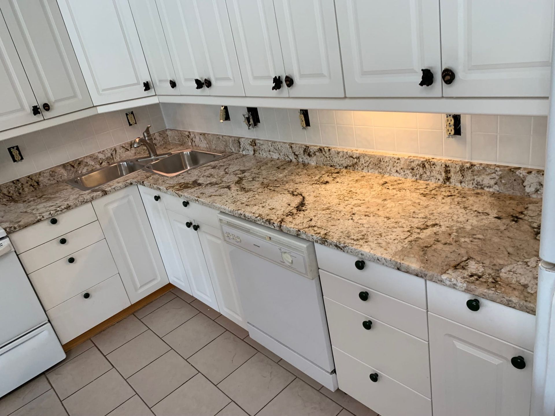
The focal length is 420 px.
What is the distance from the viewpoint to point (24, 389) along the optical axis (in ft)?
7.77

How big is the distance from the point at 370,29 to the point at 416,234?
26.2 inches

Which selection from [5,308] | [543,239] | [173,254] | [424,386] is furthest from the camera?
[173,254]

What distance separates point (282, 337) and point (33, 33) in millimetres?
2097

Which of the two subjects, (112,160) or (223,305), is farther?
(112,160)

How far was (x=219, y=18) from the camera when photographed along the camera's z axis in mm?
1818

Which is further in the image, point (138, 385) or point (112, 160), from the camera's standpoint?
point (112, 160)

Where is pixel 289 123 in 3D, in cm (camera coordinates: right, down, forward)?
(6, -46, 227)

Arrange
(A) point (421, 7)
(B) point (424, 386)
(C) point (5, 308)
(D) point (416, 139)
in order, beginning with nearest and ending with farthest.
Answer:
(A) point (421, 7)
(B) point (424, 386)
(D) point (416, 139)
(C) point (5, 308)

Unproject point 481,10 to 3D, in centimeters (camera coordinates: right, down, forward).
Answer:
(51, -49, 104)

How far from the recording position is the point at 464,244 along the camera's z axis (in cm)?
127

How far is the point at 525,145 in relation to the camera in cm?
140

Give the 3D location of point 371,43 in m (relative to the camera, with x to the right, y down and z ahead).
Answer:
(0.29, -0.51, 1.31)

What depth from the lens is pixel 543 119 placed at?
1.33 metres

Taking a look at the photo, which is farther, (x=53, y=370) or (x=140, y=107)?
(x=140, y=107)

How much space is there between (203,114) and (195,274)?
112 centimetres

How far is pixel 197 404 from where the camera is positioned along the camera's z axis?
2047 millimetres

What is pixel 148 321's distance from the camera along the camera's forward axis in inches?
108

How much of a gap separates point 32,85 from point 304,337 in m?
2.00

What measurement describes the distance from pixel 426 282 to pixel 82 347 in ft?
7.43

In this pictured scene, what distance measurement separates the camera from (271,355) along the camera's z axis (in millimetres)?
2254

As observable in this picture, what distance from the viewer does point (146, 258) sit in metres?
2.78

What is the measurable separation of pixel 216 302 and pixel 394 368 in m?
1.25
